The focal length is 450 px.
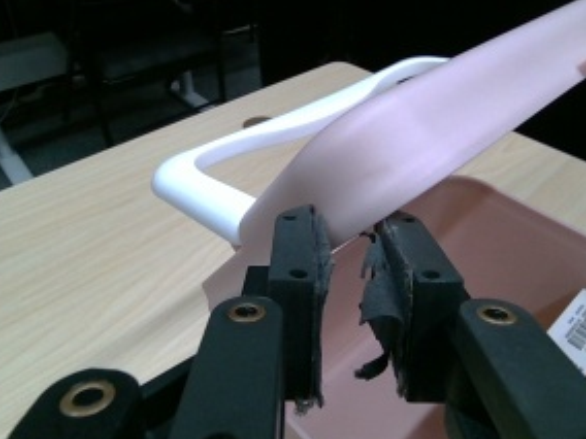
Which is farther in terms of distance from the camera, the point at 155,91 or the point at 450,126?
the point at 155,91

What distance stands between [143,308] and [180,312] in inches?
1.29

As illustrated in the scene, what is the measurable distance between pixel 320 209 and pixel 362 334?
287mm

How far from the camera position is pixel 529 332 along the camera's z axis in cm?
6.5

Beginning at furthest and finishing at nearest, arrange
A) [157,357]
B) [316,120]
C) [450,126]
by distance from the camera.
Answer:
[157,357] > [316,120] > [450,126]

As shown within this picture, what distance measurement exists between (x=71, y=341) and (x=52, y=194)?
0.689ft

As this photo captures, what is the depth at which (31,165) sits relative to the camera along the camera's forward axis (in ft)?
5.23

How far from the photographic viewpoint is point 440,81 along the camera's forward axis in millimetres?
92

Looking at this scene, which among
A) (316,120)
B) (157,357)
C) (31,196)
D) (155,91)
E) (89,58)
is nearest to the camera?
(316,120)

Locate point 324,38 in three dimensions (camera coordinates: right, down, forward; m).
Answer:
(0.096, -0.540, 1.325)

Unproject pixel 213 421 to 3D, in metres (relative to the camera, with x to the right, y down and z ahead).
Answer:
(-0.009, 0.023, 0.051)

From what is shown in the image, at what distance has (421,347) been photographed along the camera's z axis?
7.5cm

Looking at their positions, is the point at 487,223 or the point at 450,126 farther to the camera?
the point at 487,223

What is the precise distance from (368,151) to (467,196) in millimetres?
254

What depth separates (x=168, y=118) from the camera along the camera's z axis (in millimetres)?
1844

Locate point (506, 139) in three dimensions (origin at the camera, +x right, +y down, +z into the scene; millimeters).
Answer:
(288, -109, 593)

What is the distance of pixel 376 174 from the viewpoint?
9.2 cm

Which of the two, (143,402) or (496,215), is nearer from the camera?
(143,402)

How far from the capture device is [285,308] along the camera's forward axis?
75 mm

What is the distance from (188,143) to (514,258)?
419 mm

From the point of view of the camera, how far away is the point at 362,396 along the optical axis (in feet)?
1.07

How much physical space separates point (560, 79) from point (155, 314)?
35.0 centimetres

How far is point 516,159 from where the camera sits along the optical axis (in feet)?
1.83
